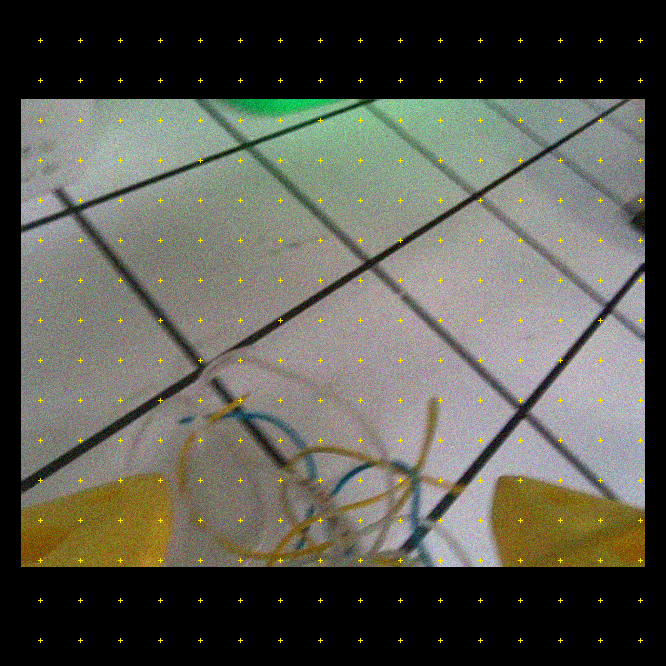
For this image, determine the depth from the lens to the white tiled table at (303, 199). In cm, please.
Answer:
24.4cm
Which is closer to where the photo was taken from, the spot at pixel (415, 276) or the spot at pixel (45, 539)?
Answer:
The spot at pixel (45, 539)
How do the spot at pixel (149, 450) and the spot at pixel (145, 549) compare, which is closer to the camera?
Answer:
The spot at pixel (145, 549)
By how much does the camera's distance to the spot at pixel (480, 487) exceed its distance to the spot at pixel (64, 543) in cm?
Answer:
12.1cm
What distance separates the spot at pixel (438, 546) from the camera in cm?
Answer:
16.9cm
